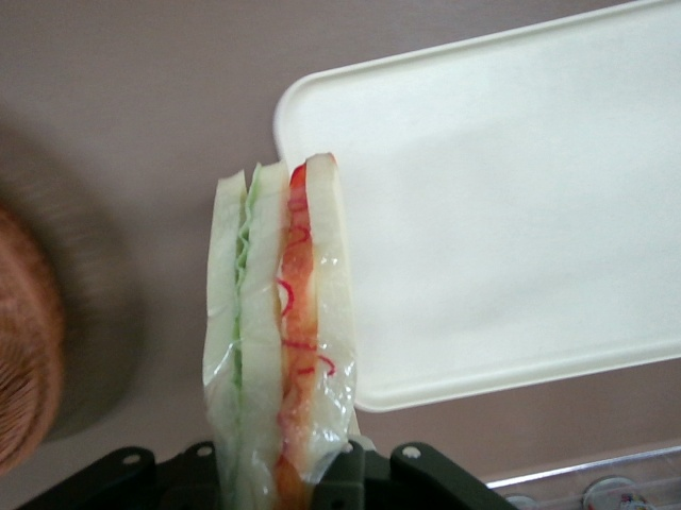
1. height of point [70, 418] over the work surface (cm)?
0.0 cm
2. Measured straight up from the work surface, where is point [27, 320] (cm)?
5.8 cm
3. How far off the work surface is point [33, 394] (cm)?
5.6 cm
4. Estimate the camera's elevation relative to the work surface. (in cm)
30.1 cm
